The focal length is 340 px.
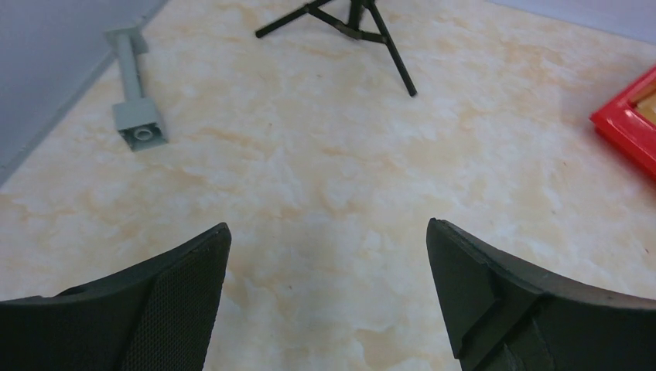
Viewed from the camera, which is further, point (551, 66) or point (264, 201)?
point (551, 66)

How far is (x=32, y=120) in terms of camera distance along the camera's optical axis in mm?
305

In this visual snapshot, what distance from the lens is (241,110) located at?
0.327 meters

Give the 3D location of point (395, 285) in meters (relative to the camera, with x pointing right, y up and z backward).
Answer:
(0.048, -0.078, -0.258)

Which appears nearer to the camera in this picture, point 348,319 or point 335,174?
point 348,319

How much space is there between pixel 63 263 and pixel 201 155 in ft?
0.426

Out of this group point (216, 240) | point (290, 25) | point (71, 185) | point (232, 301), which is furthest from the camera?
point (290, 25)

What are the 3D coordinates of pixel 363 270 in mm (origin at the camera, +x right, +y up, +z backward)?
(23, -67, -262)

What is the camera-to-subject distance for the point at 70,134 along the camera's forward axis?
299mm

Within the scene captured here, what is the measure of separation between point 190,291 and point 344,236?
0.184 meters

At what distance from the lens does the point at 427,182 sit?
305 millimetres

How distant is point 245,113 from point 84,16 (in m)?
0.203

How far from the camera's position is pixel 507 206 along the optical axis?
30.1 centimetres

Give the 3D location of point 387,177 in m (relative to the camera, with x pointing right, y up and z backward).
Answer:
(0.049, 0.007, -0.304)

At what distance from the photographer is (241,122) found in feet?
1.051

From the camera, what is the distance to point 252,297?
0.246 metres

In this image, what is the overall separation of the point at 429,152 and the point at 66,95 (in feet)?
1.173

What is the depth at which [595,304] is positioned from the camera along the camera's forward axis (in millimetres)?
58

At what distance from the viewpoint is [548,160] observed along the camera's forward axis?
0.330m

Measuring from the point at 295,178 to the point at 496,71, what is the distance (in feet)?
0.890

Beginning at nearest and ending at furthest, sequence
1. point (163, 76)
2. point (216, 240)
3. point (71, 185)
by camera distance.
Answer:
point (216, 240) < point (71, 185) < point (163, 76)

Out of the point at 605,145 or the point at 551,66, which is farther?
the point at 551,66

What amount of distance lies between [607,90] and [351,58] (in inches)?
11.93
